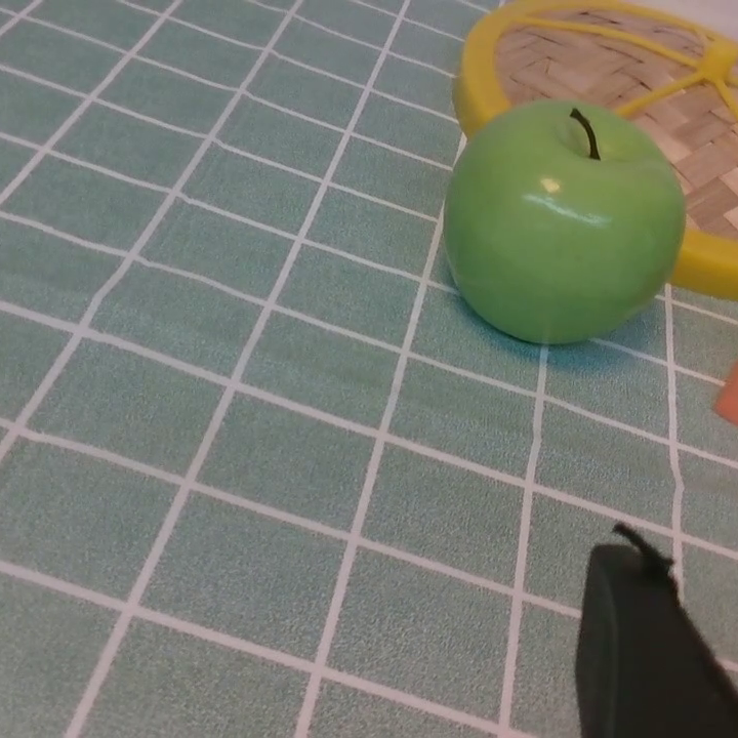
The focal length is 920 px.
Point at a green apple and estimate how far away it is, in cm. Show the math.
Pixel: (566, 206)
Opposite edges: (446, 199), (679, 249)
Apparent size = sqrt((679 - 446)**2 + (249 - 199)**2) = 238 px
True size ~ 7.7 cm
Distance from the camera = focal length * true size / apparent size = 920 * 7.7 / 238 = 29.8 cm
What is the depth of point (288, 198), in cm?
35.0
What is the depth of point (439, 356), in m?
0.31
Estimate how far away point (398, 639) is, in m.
0.24
